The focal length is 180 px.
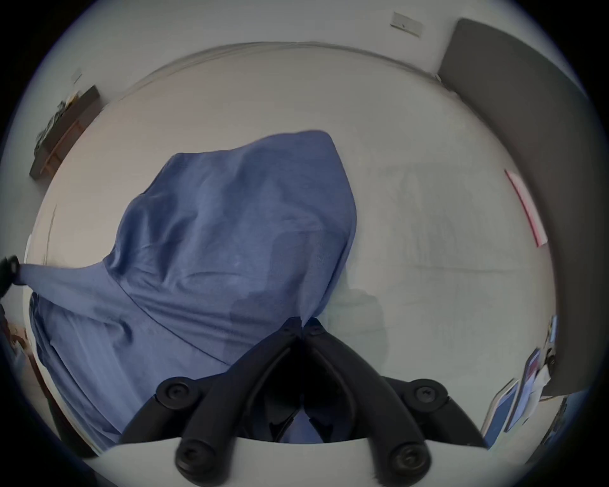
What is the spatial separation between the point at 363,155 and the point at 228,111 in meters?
0.195

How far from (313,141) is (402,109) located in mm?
222

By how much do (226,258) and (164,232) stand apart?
8.9 centimetres

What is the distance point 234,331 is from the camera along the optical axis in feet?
0.424

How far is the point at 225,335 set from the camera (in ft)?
0.425

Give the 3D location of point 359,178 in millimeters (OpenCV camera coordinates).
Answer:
(52, -63, 159)

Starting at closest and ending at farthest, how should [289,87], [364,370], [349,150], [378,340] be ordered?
[364,370] → [378,340] → [349,150] → [289,87]

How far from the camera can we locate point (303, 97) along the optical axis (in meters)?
0.214

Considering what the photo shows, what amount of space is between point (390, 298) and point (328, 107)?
0.823ft

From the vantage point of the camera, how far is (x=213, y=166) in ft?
0.537

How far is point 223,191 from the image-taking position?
152 millimetres

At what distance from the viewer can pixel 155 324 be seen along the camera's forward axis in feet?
0.465

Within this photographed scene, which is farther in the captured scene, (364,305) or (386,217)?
(386,217)

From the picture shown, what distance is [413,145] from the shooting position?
0.190m

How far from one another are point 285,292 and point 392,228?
0.104 meters

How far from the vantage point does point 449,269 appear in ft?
0.440

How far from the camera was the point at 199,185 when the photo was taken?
16.2cm

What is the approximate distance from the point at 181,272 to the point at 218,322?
62 millimetres

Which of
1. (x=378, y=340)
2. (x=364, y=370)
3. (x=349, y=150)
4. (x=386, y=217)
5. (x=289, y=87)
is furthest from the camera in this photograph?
(x=289, y=87)

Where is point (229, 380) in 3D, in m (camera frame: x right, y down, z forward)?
(-0.028, 0.051, 0.050)

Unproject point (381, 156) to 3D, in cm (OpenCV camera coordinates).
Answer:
(8.6, -9.7, 17.4)

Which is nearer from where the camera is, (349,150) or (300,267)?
(300,267)

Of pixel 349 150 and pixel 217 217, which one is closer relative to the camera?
pixel 217 217
